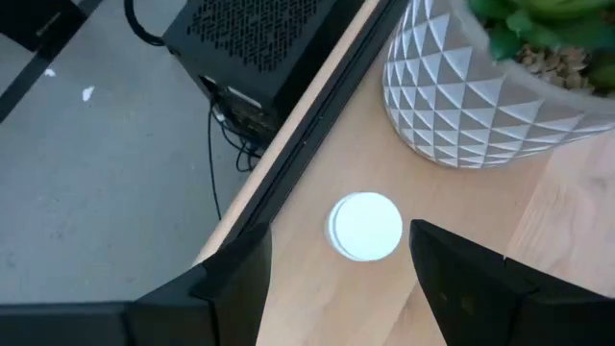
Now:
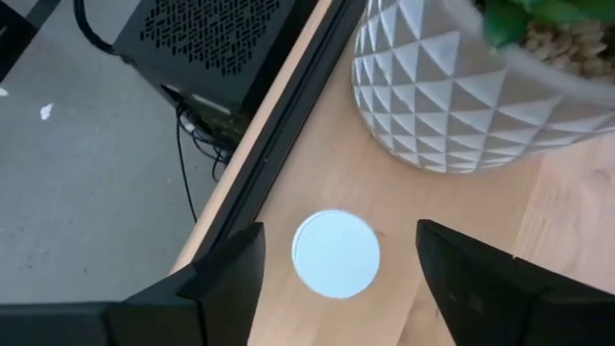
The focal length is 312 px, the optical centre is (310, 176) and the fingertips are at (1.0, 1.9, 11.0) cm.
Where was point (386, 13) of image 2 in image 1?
[418, 29]
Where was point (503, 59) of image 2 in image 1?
[501, 69]
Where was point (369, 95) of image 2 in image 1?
[397, 94]
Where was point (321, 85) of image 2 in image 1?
[355, 84]
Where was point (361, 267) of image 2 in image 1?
[385, 235]
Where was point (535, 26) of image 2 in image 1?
[531, 47]
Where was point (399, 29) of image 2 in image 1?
[427, 42]
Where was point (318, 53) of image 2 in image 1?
[353, 60]
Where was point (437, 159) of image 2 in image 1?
[450, 152]
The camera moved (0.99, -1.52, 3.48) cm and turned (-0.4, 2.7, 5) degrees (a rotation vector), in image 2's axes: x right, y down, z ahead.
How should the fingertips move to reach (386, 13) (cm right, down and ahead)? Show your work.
Same point in image 1: (418, 29)
Lens distortion: small
With the camera's turn undone = (418, 29) rotated by (0.4, -2.7, -5) degrees = (389, 20)
Disparity in y = 20 - 13 = 7 px, too small to triangulate
Depth by eye ≈ 12.2 cm
Right of the camera = (x - centre x) · depth / focal length = (386 - 310) · 12.2 / 312 = 3.0 cm
Down from the camera = (y - centre y) · depth / focal length = (13 - 176) · 12.2 / 312 = -6.4 cm
From the fingertips = (right, down, depth) - fingertips = (3.0, -6.4, 12.2) - (1.0, 1.9, 11.0) = (2.0, -8.3, 1.2) cm
If I closed now, would that point be between the fingertips? no
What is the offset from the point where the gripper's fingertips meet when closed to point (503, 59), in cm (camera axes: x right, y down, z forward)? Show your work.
Same point in image 1: (501, 69)
Lens distortion: small
With the camera's turn undone = (501, 69) rotated by (0.4, -2.7, -5) degrees = (472, 54)
Disparity in x = 472 - 503 = -31 px
Pixels from centre = 472 - 310 = 162 px
Depth = (focal length · move right - pixels from centre · move ahead) / disparity = (312 · 0.99 - 162 · 3.48) / (-31) = (308.88 - 563.76) / (-31) = -254.88 / (-31) = 8.2 cm
Right of the camera = (x - centre x) · depth / focal length = (503 - 310) · 8.2 / 312 = 5.1 cm
Down from the camera = (y - centre y) · depth / focal length = (59 - 176) · 8.2 / 312 = -3.1 cm
From the fingertips = (right, down, depth) - fingertips = (5.1, -3.1, 8.2) - (1.0, 1.9, 11.0) = (4.1, -5.0, -2.8) cm
If I closed now, would that point be between the fingertips? no
